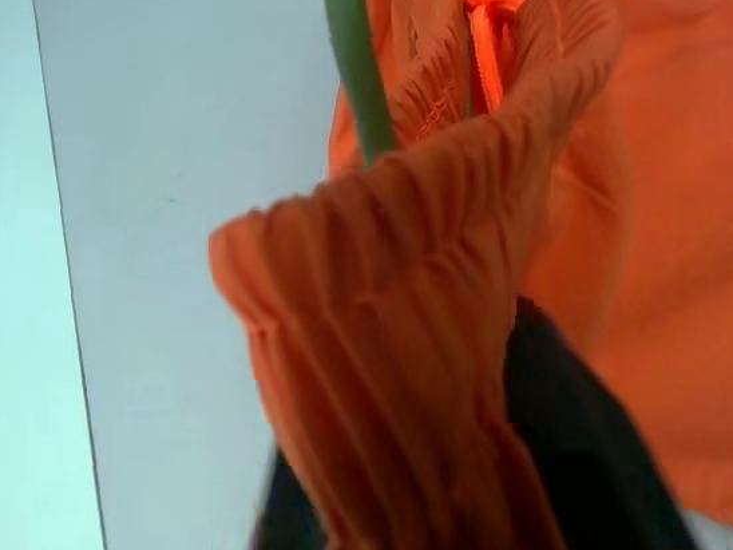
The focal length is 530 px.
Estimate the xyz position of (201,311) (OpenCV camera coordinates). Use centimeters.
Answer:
(-8.3, 1.8, 26.6)

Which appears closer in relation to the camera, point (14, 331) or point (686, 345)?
point (686, 345)

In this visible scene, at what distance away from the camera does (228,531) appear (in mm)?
225

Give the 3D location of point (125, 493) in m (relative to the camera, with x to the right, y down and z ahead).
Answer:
(-0.114, 0.103, 0.249)

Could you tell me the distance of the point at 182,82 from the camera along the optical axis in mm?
327

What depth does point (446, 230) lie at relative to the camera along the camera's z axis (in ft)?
0.214

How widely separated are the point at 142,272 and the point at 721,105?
0.279 metres

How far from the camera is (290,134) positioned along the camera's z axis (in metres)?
0.282

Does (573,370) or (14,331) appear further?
(14,331)

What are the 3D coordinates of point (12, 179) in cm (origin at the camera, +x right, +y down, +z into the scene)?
(-23.8, -6.4, 35.6)

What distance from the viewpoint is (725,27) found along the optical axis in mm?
194

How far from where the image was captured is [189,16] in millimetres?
346

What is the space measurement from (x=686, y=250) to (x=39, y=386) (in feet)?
1.043

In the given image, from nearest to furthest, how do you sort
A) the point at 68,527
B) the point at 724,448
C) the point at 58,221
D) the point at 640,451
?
the point at 640,451, the point at 724,448, the point at 68,527, the point at 58,221

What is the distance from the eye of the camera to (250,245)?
61 millimetres

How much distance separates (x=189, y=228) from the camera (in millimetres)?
286

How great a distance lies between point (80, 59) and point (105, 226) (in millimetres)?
149

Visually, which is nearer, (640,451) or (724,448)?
(640,451)

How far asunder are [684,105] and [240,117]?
22.1 cm

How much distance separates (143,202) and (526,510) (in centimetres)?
29.3

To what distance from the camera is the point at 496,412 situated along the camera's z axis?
0.063 metres

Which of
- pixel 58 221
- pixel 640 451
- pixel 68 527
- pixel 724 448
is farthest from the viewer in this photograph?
pixel 58 221
